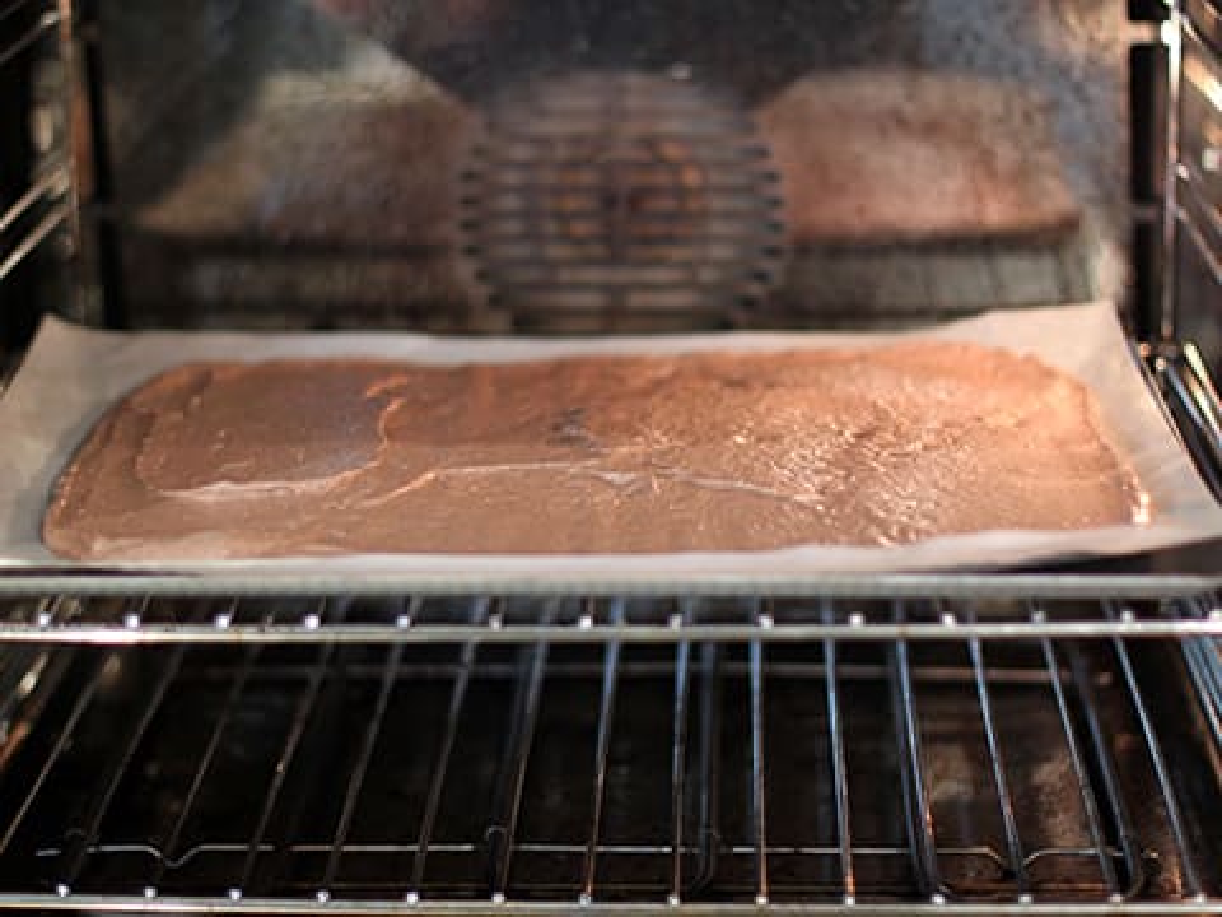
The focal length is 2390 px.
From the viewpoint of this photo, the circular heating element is 1.065 metres away.
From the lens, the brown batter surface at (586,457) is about 0.950 metres away.
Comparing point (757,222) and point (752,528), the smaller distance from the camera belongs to point (752,528).
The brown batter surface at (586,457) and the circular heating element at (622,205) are 0.161 metres apart.
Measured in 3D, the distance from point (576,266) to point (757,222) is 0.083 metres.
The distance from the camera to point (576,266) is 1.074 metres.
